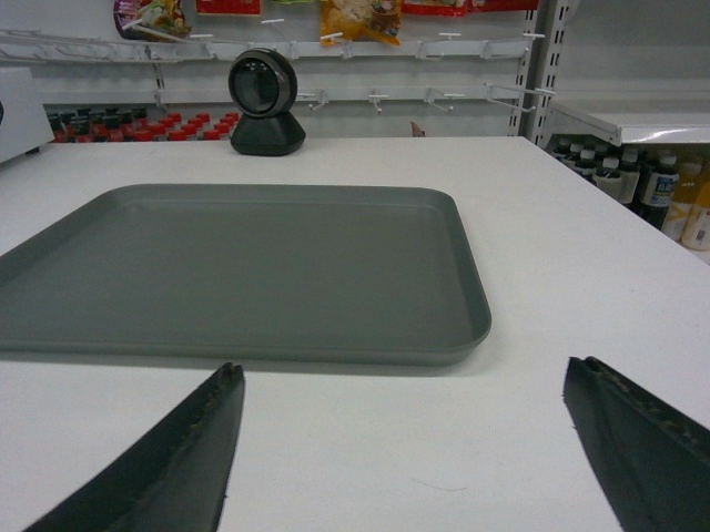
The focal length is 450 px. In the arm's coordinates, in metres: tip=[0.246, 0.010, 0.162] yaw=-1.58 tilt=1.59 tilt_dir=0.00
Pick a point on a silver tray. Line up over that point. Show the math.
Silver tray: at (245, 272)
Where the gripper would land: below the picture
Offset right in the picture ≈ -0.104 m
Offset up in the picture ≈ 0.225 m
Picture right, in the arm's axes = (cos(yaw), sin(yaw)) = (cos(-1.58), sin(-1.58)) = (-0.009, -1.000)
Picture up, in the arm's axes = (-sin(yaw), cos(yaw)) = (1.000, -0.009)
Move = offset right × picture right + offset up × picture up = -0.104 × (-0.009, -1.000) + 0.225 × (1.000, -0.009) = (0.226, 0.102) m
Target = tip + move = (0.246, 0.010) + (0.226, 0.102) = (0.472, 0.112) m
Distance to move = √(0.226² + 0.102²) = 0.248 m
Lined up before moving (within 0.02 m)? 0.248 ≥ 0.02, so no
